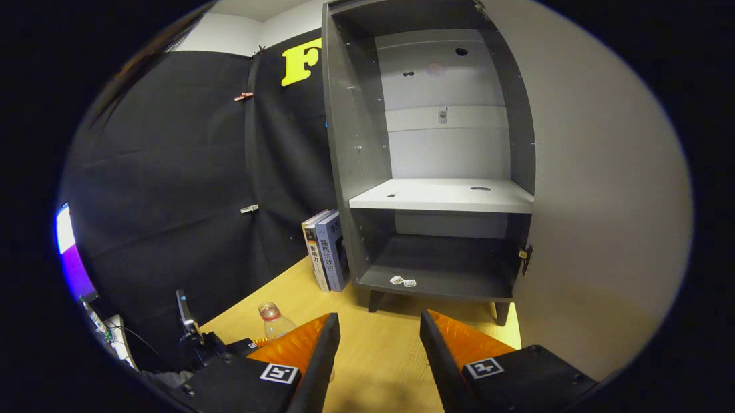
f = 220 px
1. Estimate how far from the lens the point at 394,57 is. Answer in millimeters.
507 mm
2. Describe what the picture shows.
A fisheye view over a gripper's two black and orange fingers shows an open, mostly empty grey cabinet on a light wooden table, with books and a clear bottle to its left and black fabric hung behind.
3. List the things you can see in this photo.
A grey cabinet with a white shelf, two upright books, a clear bottle, a yellow letter F, black curtains, a light wooden table and a gripper with orange-lined fingers.
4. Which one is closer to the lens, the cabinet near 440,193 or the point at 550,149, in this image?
the point at 550,149
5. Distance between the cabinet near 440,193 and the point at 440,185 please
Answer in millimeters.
78 mm
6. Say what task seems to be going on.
The open gripper is facing an open cabinet, perhaps to put something in it or to handle its door, but the exact task isn't clear.
